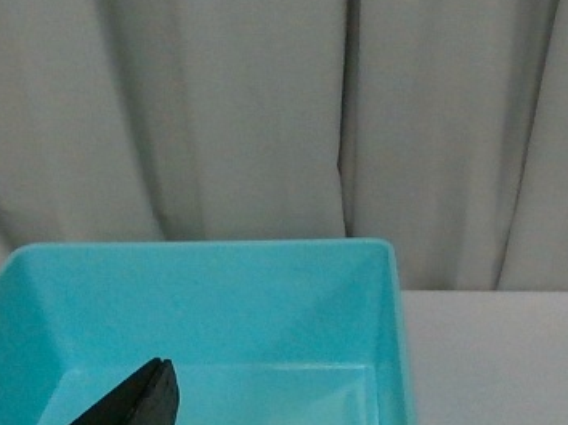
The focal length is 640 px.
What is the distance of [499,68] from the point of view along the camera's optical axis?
414mm

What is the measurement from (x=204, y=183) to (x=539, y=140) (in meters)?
0.242

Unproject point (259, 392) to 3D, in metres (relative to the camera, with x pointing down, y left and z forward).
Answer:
(0.121, 0.016, 0.435)

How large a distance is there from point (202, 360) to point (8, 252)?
0.207 metres

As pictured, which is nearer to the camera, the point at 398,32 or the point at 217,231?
the point at 398,32

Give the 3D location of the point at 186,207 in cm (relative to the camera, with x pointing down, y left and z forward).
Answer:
(-0.3, 7.3, 50.9)

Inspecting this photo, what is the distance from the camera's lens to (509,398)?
1.369 feet

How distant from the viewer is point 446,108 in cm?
43.2

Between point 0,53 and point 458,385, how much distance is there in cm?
38.2

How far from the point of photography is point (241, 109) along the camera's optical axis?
0.438 m

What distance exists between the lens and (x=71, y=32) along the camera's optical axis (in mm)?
421

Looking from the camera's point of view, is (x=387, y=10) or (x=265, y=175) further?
(x=265, y=175)

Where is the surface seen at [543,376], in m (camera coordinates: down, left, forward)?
(0.116, -0.183, 0.432)

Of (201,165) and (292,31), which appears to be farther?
(201,165)

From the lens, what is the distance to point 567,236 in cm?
47.8

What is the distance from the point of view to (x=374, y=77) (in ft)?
1.384

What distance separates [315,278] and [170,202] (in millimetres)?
150

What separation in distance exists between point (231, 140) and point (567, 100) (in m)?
0.230

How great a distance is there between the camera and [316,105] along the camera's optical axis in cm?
42.8

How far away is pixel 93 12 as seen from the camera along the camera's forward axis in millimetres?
409

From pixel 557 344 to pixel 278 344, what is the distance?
0.209m

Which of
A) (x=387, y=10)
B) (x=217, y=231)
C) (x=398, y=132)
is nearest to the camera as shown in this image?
(x=387, y=10)

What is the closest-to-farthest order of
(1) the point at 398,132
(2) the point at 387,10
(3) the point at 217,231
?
1. (2) the point at 387,10
2. (1) the point at 398,132
3. (3) the point at 217,231
